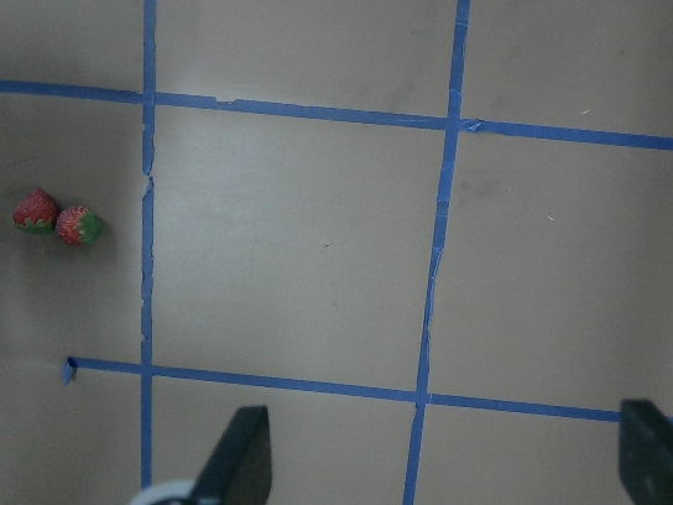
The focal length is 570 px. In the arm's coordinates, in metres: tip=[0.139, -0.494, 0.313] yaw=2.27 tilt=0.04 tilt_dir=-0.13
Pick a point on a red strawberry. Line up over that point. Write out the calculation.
Red strawberry: pixel (37, 211)
Going straight down, the gripper lands at: (427, 228)
Offset right in the picture: about -0.312 m
Offset up in the picture: about 0.026 m
Picture right, in the arm's axes = (cos(yaw), sin(yaw)) = (cos(2.27), sin(2.27)) = (-0.644, 0.765)
Picture up, in the arm's axes = (-sin(yaw), cos(yaw)) = (-0.765, -0.644)
Move = offset right * picture right + offset up * picture up = -0.312 * (-0.644, 0.765) + 0.026 * (-0.765, -0.644) = (0.181, -0.255) m
New position = tip + move = (0.139, -0.494) + (0.181, -0.255) = (0.320, -0.749) m
Distance to move = sqrt(0.181^2 + (-0.255)^2) = 0.313 m
Lined up to begin with (within 0.02 m)? 0.313 >= 0.02, so no
